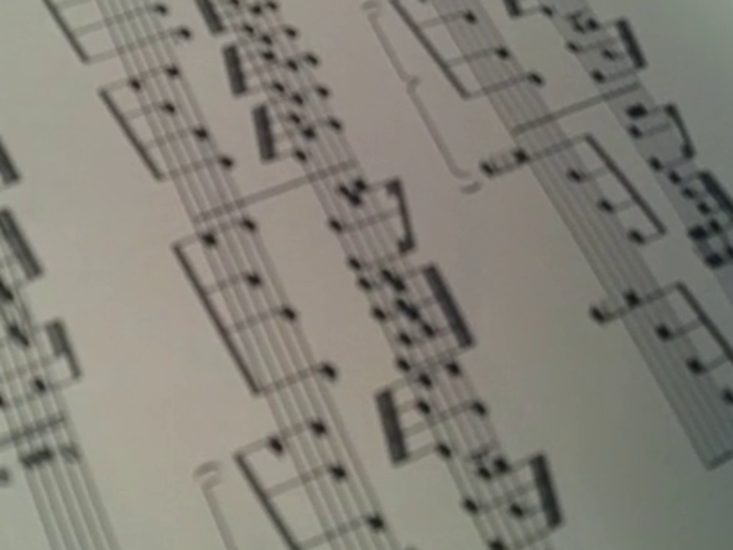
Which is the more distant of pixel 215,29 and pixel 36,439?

pixel 215,29

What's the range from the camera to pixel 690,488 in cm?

11.2

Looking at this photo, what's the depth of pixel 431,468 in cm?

10.8

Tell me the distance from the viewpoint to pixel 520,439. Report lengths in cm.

11.1

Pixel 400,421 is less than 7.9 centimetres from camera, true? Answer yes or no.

No.

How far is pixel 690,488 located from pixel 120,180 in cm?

8.2

